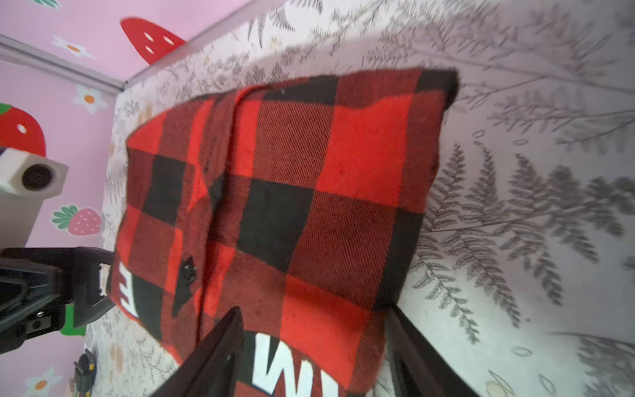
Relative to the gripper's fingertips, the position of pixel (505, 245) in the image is higher.
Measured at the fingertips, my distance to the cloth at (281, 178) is 6.5 centimetres.
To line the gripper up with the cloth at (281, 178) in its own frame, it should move 1.6 centimetres to the left and 4.1 centimetres up.
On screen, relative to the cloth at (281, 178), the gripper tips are lower.
